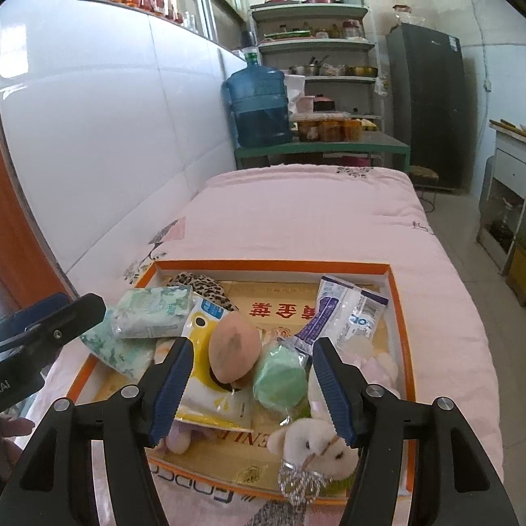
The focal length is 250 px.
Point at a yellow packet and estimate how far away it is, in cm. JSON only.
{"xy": [215, 399], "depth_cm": 17.0}
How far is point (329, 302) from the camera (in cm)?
22.6
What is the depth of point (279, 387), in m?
0.165
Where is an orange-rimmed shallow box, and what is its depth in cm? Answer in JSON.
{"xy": [272, 265], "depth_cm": 28.6}
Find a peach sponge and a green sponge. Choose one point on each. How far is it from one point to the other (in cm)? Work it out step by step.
Peach sponge: at (234, 348), depth ≈ 17.1 cm
Green sponge: at (282, 378), depth ≈ 16.7 cm
Difference across the image ≈ 4.0 cm
Depth difference = 17.1 - 16.7 = 0.4 cm
Distance = √(difference across the image² + depth difference²) = √(4.0² + 0.4²) = 4.0 cm
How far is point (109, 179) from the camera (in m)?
0.366
